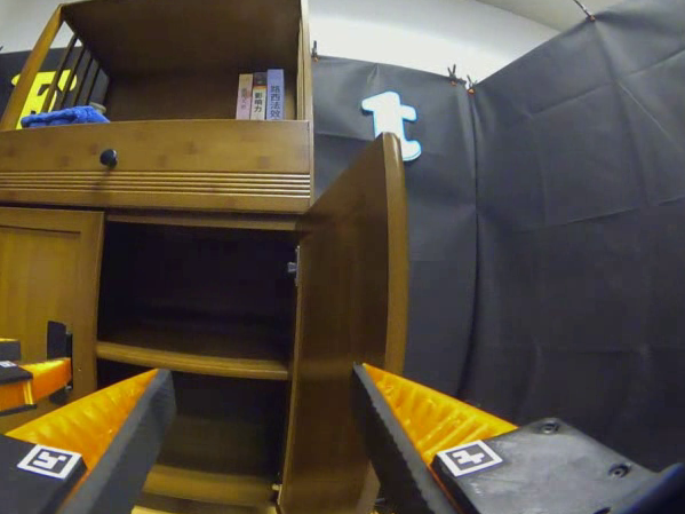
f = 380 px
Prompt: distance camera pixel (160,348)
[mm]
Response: Around 526 mm

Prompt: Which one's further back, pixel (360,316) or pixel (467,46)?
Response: Pixel (467,46)

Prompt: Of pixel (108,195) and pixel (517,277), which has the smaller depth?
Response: Pixel (108,195)

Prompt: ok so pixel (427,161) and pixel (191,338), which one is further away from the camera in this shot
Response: Pixel (427,161)

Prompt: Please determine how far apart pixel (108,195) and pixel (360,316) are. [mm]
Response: Around 420 mm

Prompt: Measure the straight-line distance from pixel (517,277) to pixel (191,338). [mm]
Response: Around 913 mm

